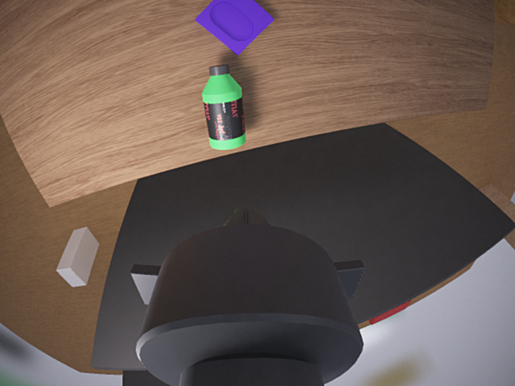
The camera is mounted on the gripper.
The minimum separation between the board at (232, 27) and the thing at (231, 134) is 0.9 inches.
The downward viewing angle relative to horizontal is 53°.
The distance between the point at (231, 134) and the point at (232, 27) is 6.6 inches.
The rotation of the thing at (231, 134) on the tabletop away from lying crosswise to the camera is 86°.
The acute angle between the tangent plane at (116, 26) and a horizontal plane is 0°.
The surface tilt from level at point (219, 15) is 0°.
